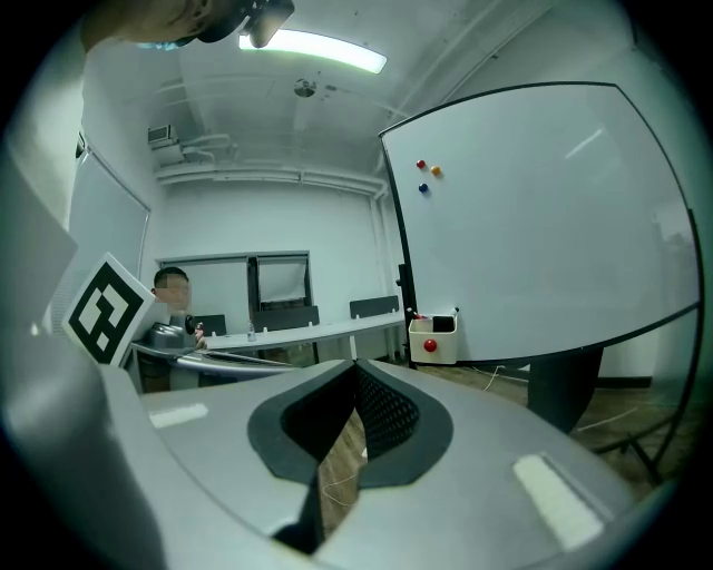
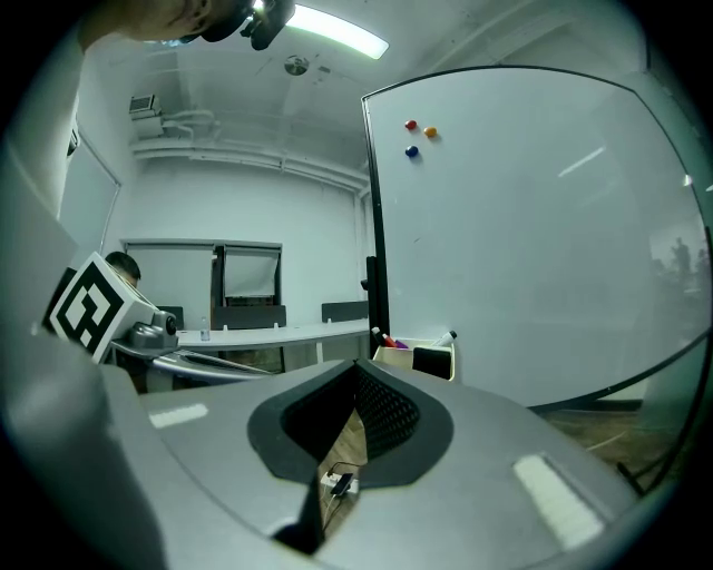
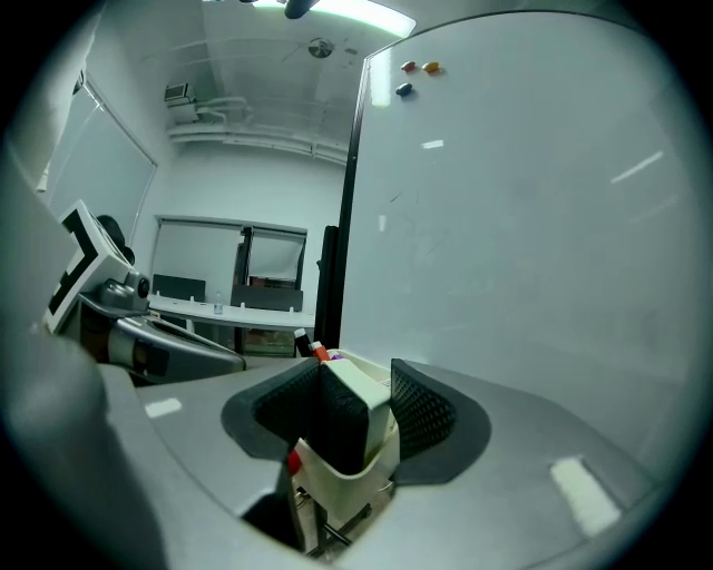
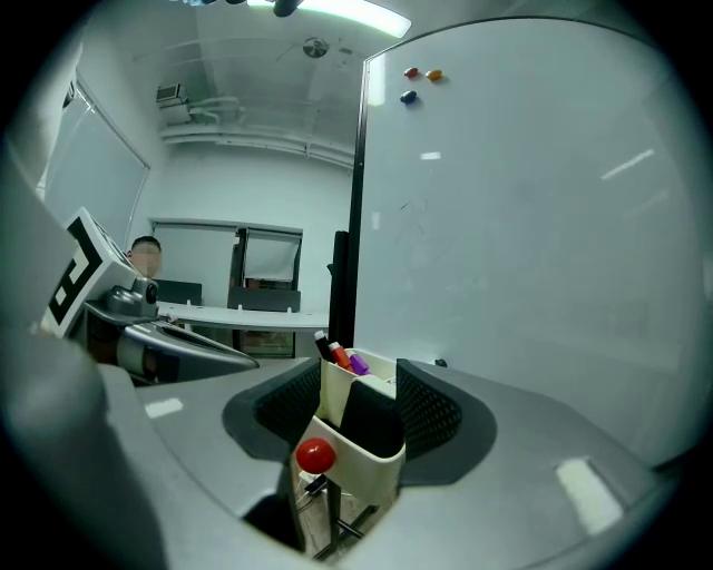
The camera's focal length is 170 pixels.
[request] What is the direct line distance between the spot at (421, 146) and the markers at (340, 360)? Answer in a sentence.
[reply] My estimate is 0.29m.
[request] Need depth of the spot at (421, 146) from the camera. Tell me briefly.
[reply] Maybe 0.18m.
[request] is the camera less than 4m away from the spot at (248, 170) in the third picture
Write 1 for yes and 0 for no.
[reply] 1
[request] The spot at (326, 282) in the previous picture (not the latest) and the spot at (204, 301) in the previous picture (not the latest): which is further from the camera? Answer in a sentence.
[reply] It would be the spot at (204, 301) in the previous picture (not the latest).
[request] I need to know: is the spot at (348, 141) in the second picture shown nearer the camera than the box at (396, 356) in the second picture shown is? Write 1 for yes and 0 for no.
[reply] 0
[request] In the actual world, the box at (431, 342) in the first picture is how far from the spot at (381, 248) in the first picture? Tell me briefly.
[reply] 2.41m
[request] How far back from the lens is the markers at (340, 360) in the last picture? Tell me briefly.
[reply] Approximately 0.18m.
